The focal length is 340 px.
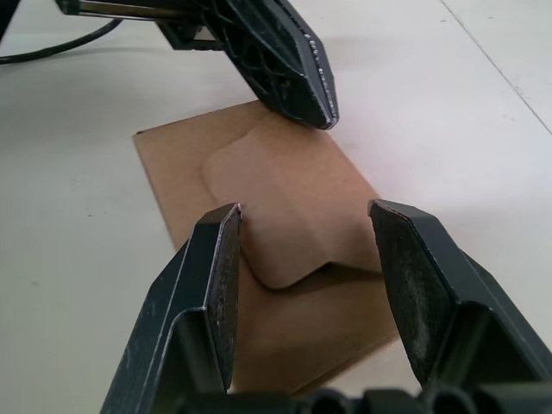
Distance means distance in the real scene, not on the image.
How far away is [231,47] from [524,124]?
0.698 feet

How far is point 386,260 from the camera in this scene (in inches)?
3.35

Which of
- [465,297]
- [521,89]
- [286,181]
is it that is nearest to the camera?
[465,297]

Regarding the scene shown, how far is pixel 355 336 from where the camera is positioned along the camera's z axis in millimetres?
88

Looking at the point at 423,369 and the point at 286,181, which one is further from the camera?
the point at 286,181

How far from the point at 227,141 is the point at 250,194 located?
0.089 feet

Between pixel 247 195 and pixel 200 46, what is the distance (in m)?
0.079

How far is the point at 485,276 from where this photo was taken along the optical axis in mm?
63

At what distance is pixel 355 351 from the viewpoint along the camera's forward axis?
0.284 ft

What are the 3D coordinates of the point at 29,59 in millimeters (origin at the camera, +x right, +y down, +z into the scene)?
(-169, -100, 231)

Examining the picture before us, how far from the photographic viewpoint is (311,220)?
0.335ft

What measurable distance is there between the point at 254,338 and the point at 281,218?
35 millimetres

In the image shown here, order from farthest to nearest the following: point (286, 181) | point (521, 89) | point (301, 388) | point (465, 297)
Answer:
1. point (521, 89)
2. point (286, 181)
3. point (301, 388)
4. point (465, 297)

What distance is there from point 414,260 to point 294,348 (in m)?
0.037

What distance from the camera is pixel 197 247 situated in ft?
0.232

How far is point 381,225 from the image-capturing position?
8.9 cm

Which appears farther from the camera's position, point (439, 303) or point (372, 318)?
point (372, 318)

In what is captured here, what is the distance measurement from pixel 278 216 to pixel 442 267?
0.051 m

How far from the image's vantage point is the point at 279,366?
8.3 centimetres

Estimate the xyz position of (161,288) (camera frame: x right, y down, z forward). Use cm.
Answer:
(-2.1, 1.5, 6.3)

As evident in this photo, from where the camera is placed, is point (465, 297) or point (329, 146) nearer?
point (465, 297)

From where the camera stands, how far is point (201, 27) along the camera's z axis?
0.443ft

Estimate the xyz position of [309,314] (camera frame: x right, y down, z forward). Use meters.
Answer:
(0.008, 0.028, 0.091)
